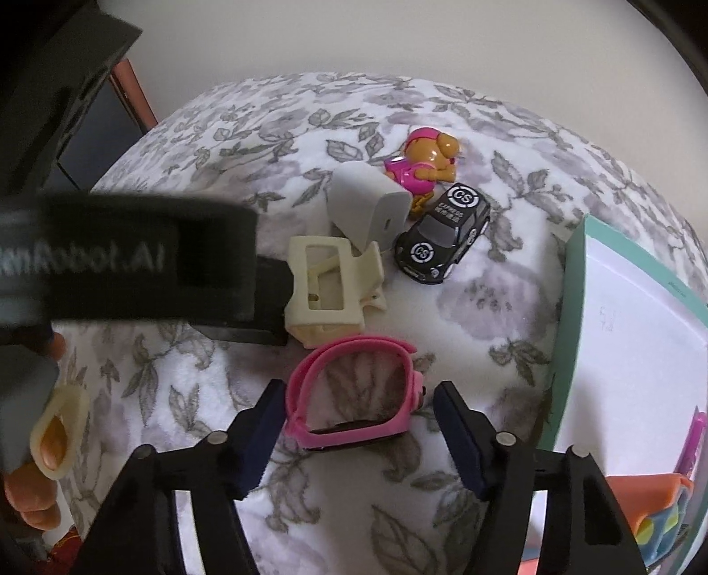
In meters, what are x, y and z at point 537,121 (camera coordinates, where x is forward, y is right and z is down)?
(0.233, 0.220, -0.210)

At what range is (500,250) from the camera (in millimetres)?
152

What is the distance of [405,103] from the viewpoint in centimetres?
26.6

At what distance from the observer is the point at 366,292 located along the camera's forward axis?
0.411ft

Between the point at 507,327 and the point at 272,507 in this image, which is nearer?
the point at 272,507

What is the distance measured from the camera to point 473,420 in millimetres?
79

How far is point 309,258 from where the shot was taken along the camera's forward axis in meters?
0.137

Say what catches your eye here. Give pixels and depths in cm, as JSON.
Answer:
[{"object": "white smooth cube-shaped wall charger", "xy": [367, 205], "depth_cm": 13.5}, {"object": "shallow teal-rimmed white tray", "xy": [577, 283], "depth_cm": 11.0}]

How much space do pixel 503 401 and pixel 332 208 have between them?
0.473 feet

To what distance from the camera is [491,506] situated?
45 mm

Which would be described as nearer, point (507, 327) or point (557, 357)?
point (557, 357)

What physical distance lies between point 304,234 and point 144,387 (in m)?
0.156

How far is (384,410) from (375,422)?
12 millimetres

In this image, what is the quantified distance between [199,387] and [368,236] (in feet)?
0.428

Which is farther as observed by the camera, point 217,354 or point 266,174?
point 266,174

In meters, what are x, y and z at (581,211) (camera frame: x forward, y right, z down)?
(0.160, 0.183, -0.067)

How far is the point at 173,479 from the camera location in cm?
5.2

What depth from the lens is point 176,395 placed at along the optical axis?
13.4 centimetres
